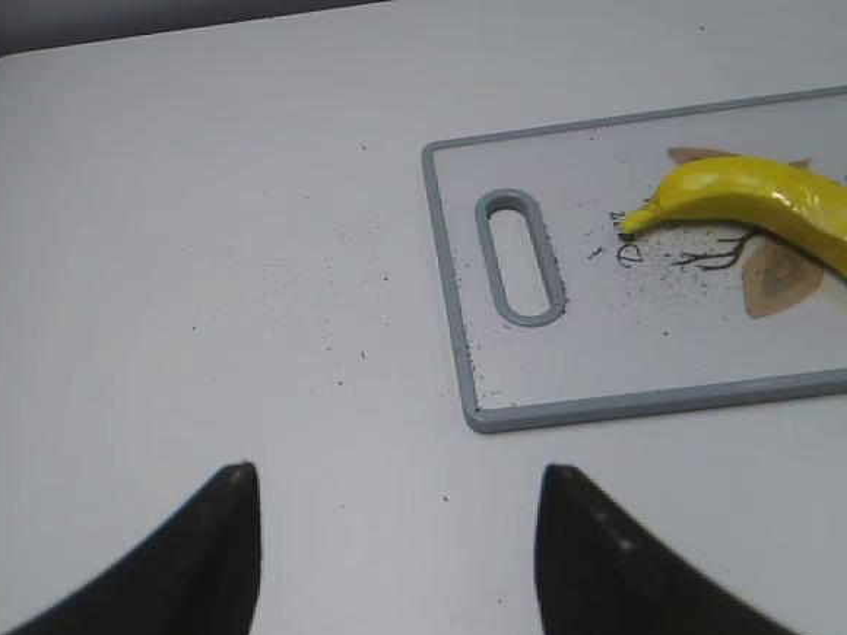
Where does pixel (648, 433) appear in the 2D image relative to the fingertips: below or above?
above
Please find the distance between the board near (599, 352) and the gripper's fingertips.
around 289 millimetres
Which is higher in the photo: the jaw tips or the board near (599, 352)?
the board near (599, 352)
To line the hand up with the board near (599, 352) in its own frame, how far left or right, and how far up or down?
112 millimetres to the right, 74 millimetres down
